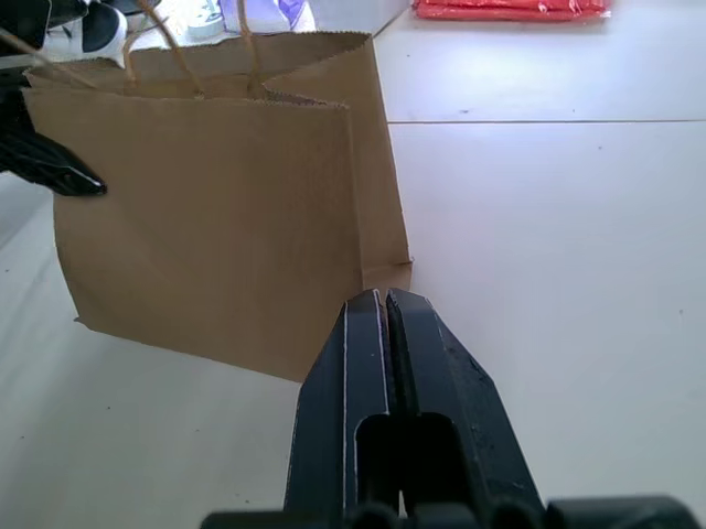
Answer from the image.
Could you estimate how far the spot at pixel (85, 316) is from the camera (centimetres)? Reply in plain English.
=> The camera sees the spot at pixel (85, 316) at a depth of 26.2 cm.
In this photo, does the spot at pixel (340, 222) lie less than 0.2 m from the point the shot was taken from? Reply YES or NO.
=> YES
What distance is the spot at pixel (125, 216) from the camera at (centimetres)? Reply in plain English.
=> The spot at pixel (125, 216) lies at roughly 19.5 cm from the camera.
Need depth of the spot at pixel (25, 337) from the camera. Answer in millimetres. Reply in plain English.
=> The spot at pixel (25, 337) lies at roughly 281 mm from the camera.
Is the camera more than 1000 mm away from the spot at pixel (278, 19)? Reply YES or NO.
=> NO
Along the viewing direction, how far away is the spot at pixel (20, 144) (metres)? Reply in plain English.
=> From where the picture was taken, the spot at pixel (20, 144) is about 0.213 m away.
